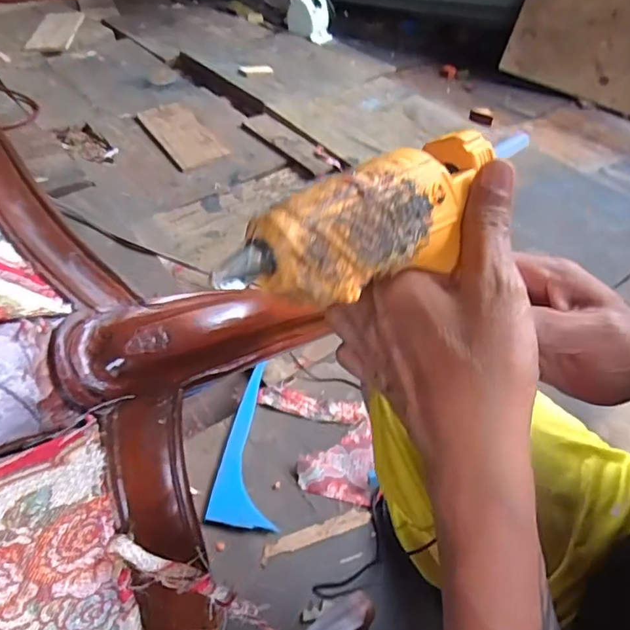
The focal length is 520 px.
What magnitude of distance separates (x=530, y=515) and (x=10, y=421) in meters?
0.227

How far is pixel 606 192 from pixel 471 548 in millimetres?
1560

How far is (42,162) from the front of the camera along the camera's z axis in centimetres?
150.0

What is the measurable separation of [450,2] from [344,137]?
3.455ft

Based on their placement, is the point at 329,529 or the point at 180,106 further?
the point at 180,106

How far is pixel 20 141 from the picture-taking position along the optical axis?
1615 mm

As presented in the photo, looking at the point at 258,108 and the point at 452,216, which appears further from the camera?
the point at 258,108

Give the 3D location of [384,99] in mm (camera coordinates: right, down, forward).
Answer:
(255, -796, 1888)

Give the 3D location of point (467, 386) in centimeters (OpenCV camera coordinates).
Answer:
(6.3, 2.9, 21.6)

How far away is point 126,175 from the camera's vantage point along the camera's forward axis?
1.570m

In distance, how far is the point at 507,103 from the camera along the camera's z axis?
1.898 m

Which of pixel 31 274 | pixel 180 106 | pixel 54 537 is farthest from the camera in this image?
pixel 180 106

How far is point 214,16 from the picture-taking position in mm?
2445

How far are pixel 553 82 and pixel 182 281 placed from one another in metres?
1.670

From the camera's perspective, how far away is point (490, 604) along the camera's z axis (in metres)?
0.204

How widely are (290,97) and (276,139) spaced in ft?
1.110

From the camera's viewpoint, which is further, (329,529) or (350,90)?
(350,90)

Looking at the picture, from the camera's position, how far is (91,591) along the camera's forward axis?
10.43 inches

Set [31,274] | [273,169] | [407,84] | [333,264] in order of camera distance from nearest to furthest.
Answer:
1. [333,264]
2. [31,274]
3. [273,169]
4. [407,84]

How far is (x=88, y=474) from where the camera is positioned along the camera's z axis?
0.267 metres

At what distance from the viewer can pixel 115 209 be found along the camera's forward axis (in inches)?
55.38

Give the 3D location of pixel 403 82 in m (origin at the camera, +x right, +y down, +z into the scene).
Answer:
(0.352, -0.930, 2.038)

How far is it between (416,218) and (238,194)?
4.323ft
